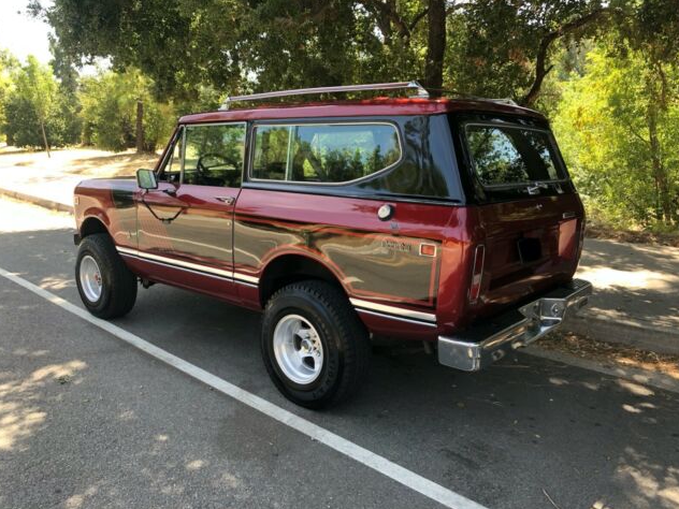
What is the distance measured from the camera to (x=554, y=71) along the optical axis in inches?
481

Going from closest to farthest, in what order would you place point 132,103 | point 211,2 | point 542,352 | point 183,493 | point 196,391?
point 183,493
point 196,391
point 542,352
point 211,2
point 132,103

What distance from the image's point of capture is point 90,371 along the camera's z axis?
4223 mm

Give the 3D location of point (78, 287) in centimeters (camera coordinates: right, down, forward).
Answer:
(-267, 34, 553)

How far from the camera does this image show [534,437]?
132 inches

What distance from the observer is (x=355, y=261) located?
3295 mm

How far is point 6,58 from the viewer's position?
3827 cm

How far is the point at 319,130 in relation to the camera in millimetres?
3636

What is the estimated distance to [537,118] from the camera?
403 centimetres

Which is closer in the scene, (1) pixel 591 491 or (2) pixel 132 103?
(1) pixel 591 491

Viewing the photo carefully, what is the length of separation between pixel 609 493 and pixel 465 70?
5741mm

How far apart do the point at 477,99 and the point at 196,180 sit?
7.54ft

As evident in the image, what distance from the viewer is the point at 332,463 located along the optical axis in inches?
120

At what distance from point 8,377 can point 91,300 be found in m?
1.43

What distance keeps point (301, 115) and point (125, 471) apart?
2.45 m

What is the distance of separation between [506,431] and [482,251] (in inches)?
49.3

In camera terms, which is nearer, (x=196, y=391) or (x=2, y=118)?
(x=196, y=391)

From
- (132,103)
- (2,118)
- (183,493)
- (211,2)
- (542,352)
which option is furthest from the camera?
(2,118)

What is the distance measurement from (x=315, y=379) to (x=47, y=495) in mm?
1602

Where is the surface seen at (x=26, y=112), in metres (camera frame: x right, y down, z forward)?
(-23.49, -10.68, 40.52)

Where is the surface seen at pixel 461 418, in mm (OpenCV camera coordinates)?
(807, 1084, 3580)

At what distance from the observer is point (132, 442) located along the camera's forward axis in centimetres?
323
